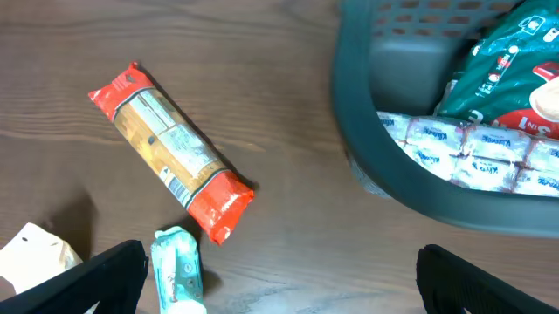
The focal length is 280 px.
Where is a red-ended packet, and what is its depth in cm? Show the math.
Location: (170, 149)
Edge pixels: (153, 171), (200, 130)
Apparent size = sqrt((200 - 153)^2 + (171 - 130)^2) = 62 px
Actual size ≈ 8.8 cm
Depth = focal length * actual size / apparent size = 280 * 8.8 / 62 = 39.7 cm
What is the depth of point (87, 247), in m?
0.408
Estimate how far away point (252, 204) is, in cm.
40.5
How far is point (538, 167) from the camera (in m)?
0.258
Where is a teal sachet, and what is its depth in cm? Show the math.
Location: (179, 275)
Edge pixels: (154, 274), (200, 268)
Apparent size = sqrt((200 - 154)^2 + (274 - 268)^2) = 46 px
Actual size ≈ 5.6 cm
Depth = focal length * actual size / apparent size = 280 * 5.6 / 46 = 34.1 cm
